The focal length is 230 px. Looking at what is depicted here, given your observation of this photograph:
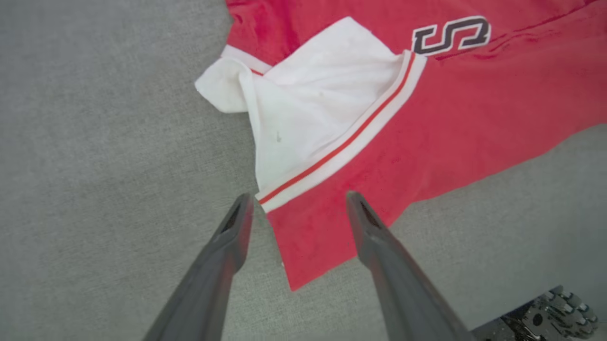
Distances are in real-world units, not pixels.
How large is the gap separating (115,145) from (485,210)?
0.297 metres

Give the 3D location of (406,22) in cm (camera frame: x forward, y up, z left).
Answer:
(18.2, 11.0, -8.3)

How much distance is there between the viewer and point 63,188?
0.541 ft

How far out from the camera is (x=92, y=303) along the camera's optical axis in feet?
0.527

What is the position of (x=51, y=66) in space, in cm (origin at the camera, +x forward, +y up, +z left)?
(17.4, 7.5, 19.9)

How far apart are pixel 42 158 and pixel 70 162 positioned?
0.025m

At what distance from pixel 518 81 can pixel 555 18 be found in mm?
69

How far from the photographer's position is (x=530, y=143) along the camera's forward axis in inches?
7.81

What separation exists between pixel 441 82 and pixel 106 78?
0.266m

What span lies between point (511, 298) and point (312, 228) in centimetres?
20.5

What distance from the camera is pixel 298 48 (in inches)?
6.70

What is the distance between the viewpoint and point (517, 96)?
0.197m

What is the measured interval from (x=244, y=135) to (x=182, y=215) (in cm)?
7.4

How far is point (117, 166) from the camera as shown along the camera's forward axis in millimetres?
167

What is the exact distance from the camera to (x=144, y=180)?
0.167 metres

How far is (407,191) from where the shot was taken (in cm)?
18.1

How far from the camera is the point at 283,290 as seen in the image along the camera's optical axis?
0.565 feet

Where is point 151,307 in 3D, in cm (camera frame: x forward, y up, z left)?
(16.4, -10.8, 11.0)
